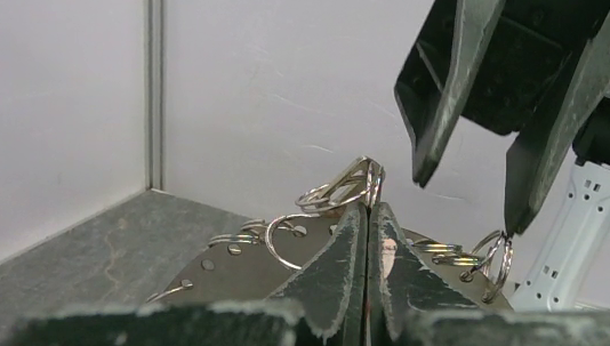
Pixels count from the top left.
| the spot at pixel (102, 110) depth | 37 in |
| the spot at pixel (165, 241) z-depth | 36 in |
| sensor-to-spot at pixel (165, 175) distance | 44 in |
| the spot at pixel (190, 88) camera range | 40 in |
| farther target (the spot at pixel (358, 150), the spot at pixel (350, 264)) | The spot at pixel (358, 150) |
